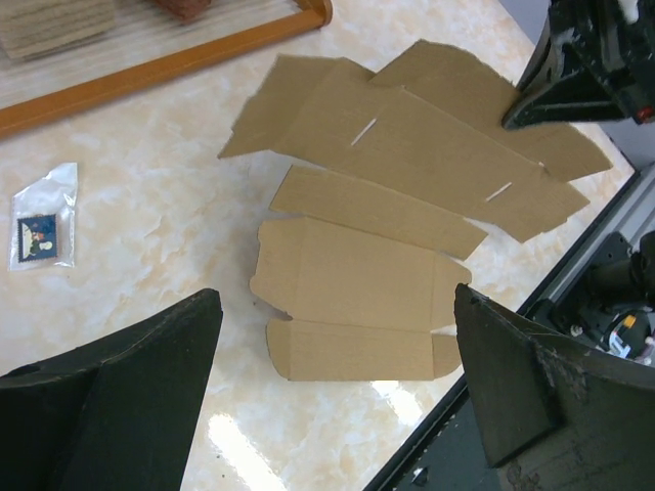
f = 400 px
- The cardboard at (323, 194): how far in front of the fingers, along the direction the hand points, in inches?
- about 7.0 inches
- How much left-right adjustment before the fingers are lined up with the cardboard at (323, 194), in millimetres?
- 10 millimetres left
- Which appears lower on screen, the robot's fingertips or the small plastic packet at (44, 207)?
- the robot's fingertips
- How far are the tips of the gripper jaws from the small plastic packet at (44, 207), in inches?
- about 12.6 inches
